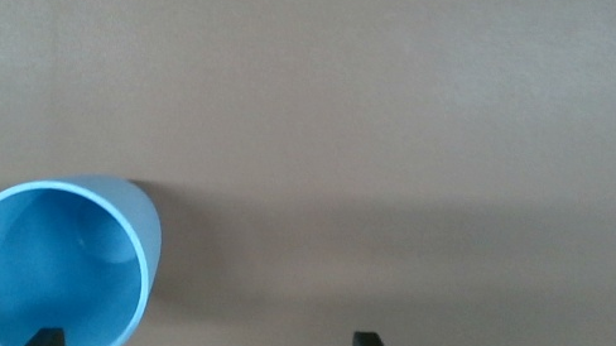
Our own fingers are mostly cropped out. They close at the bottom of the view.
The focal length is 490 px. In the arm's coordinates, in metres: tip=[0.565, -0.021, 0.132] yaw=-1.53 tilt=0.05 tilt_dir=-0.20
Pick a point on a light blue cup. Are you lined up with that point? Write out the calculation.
Light blue cup: at (61, 251)
Going straight down, the gripper lands at: (223, 248)
Gap right in the picture ≈ -0.090 m
Gap up in the picture ≈ 0.006 m
Picture right, in the arm's axes = (cos(yaw), sin(yaw)) = (cos(-1.53), sin(-1.53)) = (0.041, -0.999)
Picture up, in the arm's axes = (-sin(yaw), cos(yaw)) = (0.999, 0.041)
Move = gap right · picture right + gap up · picture up = -0.090 · (0.041, -0.999) + 0.006 · (0.999, 0.041) = (0.002, 0.090) m
Goal = tip + move = (0.565, -0.021) + (0.002, 0.090) = (0.567, 0.069) m
Length of the move = √(0.002² + 0.090²) = 0.090 m
Lined up (within 0.02 m)? 0.090 ≥ 0.02, so no
